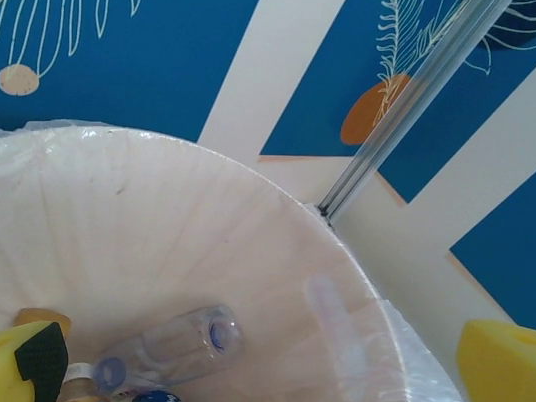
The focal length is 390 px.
The horizontal direction the bottle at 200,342 must move in the image to reach the bin at 118,229 is left.
the on-screen vertical direction for getting the bin at 118,229 to the bottle is down
